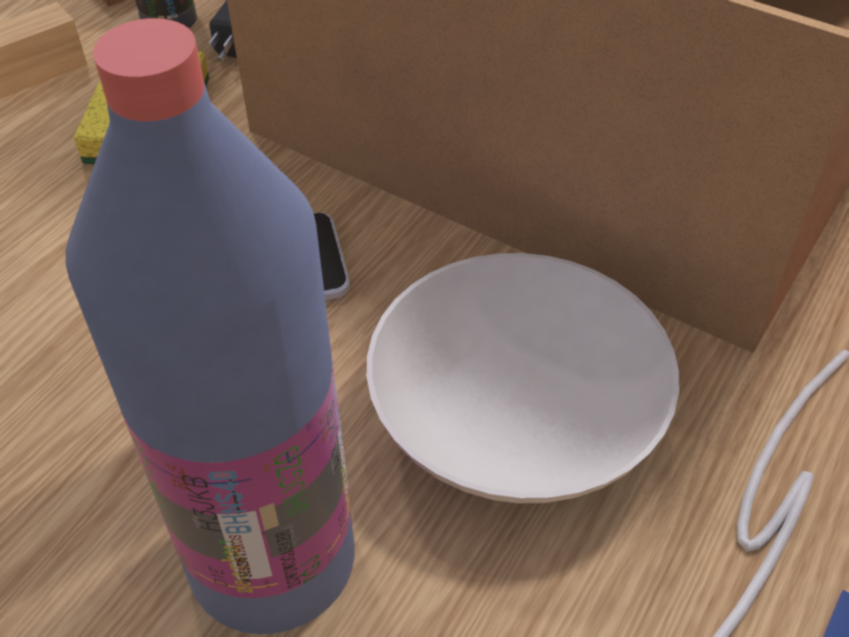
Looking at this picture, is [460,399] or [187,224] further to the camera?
[460,399]

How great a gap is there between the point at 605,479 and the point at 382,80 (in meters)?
0.297

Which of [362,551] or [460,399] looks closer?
[362,551]

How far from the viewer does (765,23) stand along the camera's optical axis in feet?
1.569

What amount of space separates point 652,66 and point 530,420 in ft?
0.678

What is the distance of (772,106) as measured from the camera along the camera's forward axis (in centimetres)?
50.5

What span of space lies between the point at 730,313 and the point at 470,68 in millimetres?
214

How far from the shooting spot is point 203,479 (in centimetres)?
39.8

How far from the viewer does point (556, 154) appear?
0.607 metres

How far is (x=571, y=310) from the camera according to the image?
2.031ft

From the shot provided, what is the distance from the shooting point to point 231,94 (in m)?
0.800

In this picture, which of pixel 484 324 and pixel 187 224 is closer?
pixel 187 224

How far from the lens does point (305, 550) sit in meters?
0.460

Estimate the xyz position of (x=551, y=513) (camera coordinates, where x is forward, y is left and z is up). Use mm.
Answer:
(549, -69, -106)

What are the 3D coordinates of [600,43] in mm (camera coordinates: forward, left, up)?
(538, -94, 146)

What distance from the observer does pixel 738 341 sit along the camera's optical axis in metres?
0.622

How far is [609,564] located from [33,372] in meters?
0.359
